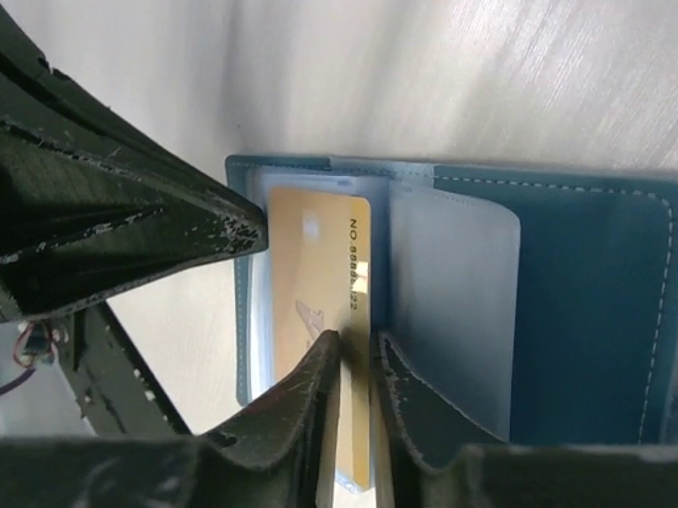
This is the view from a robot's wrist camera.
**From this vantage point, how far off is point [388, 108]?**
14.1 centimeters

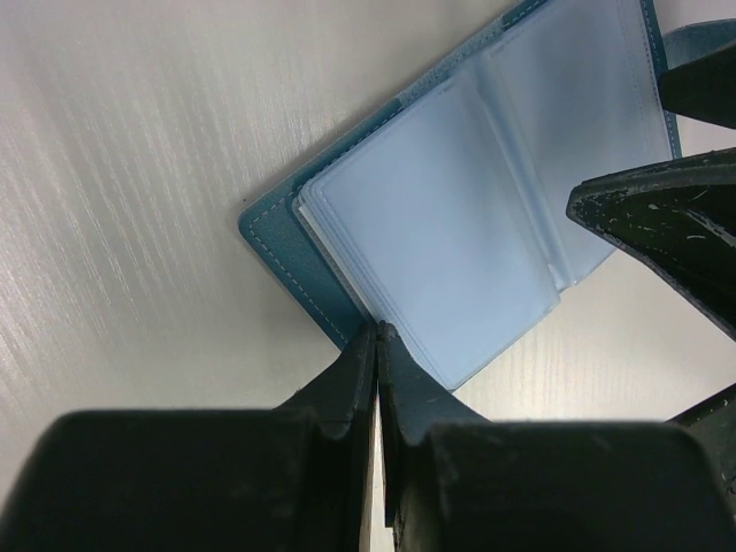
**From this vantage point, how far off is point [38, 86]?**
9.7 centimeters

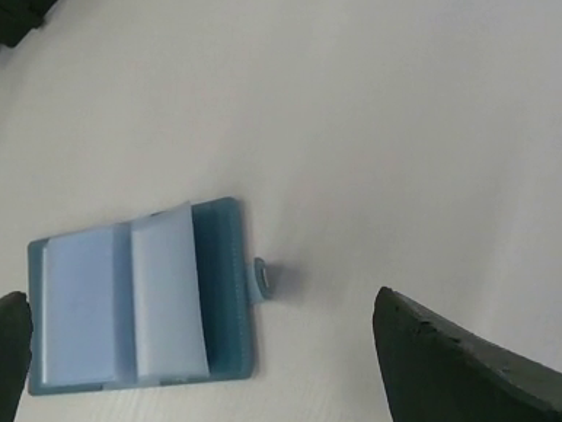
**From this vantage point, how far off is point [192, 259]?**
32.9 centimeters

